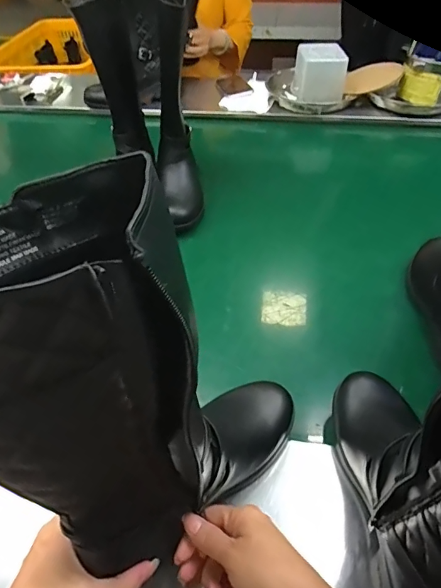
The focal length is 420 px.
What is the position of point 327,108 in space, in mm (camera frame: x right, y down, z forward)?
(264, -458, 1042)

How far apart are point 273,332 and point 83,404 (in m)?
0.411

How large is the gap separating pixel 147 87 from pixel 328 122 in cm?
47.3

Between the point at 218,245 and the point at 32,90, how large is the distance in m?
0.852

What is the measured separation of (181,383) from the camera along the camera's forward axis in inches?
9.58

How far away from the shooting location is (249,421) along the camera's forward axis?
0.427 m

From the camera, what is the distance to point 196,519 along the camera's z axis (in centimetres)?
36.2

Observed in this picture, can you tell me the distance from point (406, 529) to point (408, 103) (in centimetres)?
101.2

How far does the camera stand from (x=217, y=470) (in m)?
0.355

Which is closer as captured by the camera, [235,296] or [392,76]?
[235,296]

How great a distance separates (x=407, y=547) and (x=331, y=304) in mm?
366

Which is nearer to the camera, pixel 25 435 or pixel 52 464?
pixel 25 435

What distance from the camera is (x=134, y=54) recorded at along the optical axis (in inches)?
41.02

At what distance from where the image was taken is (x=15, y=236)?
22.2 centimetres

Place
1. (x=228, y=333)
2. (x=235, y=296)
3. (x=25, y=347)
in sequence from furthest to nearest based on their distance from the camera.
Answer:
(x=235, y=296) → (x=228, y=333) → (x=25, y=347)

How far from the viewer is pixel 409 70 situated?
0.994m

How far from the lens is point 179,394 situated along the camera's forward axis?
251mm

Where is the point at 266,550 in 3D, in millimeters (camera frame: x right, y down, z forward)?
(35, 195, 320)

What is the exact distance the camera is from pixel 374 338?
596mm

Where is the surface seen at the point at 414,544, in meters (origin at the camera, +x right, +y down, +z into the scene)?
(0.140, 0.181, 0.306)

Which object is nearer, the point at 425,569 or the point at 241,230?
the point at 425,569

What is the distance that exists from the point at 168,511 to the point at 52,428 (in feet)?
0.609

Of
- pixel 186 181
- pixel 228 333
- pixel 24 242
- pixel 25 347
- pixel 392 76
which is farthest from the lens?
pixel 392 76
